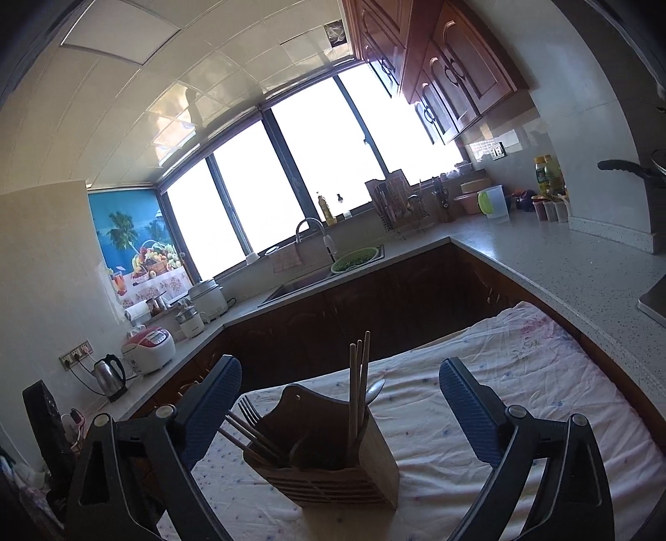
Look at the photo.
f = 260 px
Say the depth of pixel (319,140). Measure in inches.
70.5
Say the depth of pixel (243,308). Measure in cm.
172.1
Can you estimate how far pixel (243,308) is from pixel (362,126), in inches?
64.1
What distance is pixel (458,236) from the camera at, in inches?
41.5
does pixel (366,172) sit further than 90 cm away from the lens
Yes.
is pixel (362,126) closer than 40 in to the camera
No.
